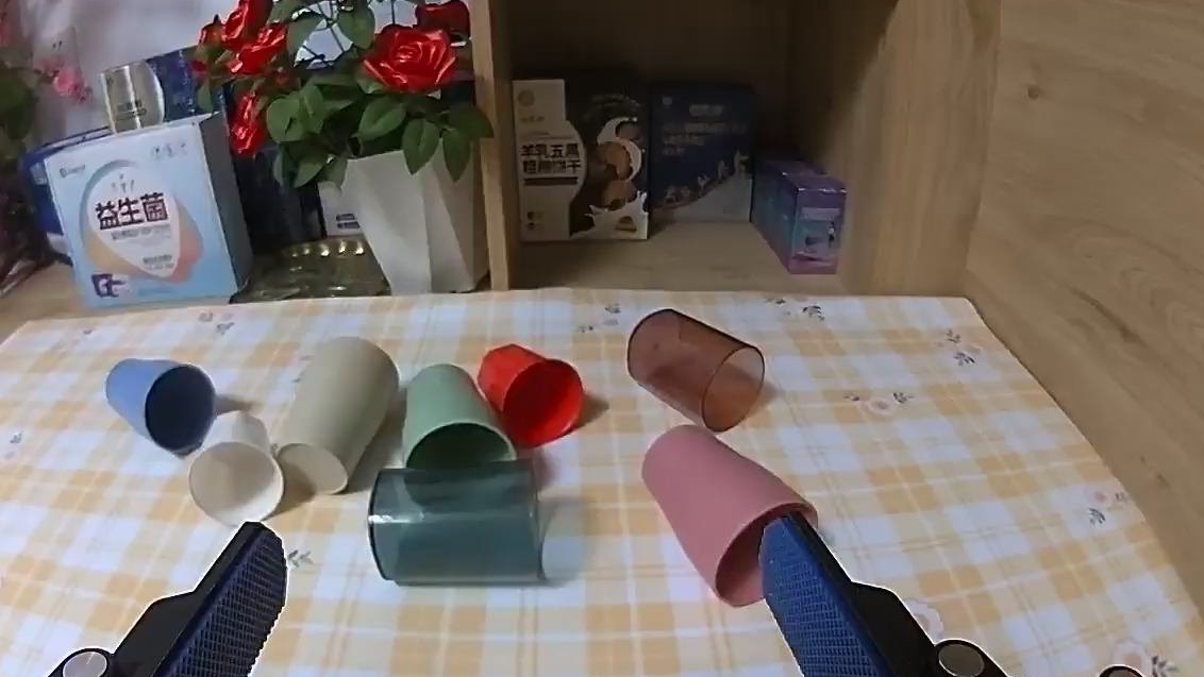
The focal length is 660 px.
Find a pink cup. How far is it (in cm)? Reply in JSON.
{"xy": [719, 504], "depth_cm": 33.5}
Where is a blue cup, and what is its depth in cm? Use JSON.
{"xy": [164, 398], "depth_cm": 47.9}
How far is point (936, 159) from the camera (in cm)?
57.7
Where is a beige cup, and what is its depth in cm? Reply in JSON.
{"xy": [347, 393], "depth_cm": 45.5}
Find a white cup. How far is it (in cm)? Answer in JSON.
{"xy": [235, 475], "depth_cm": 41.4}
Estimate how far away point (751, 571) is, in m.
0.361
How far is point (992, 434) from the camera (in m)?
0.445
